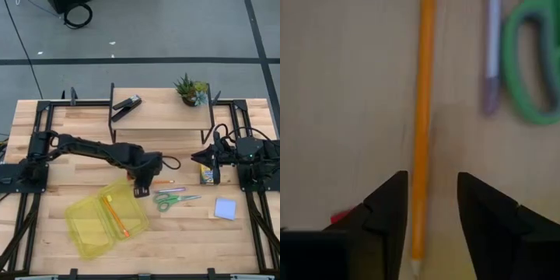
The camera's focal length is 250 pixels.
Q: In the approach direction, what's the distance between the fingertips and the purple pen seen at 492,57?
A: 72 mm
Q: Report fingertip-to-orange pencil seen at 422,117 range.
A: 56 mm
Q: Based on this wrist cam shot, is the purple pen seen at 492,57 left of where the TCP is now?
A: no
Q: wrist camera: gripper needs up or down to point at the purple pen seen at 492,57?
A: up
